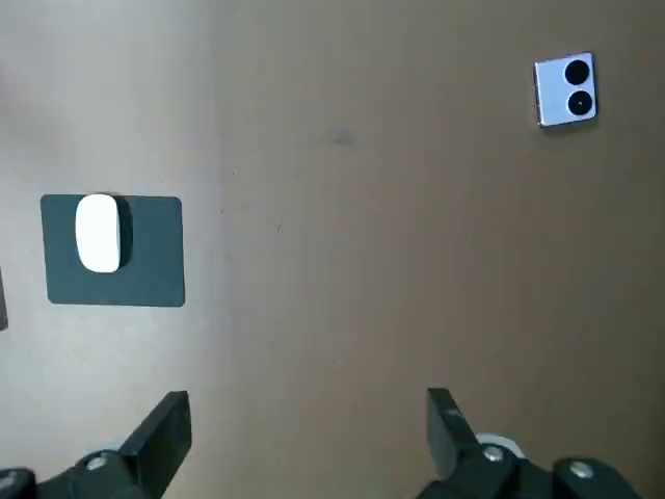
Give the true size of the mouse along its longest axis. Measure in millimetres.

114 millimeters

Tell me the distance from the viewpoint to the mouse. Measure in millimetres.

572 millimeters

Not the length, the width: how wide is the mouse (millimetres)?

65 millimeters

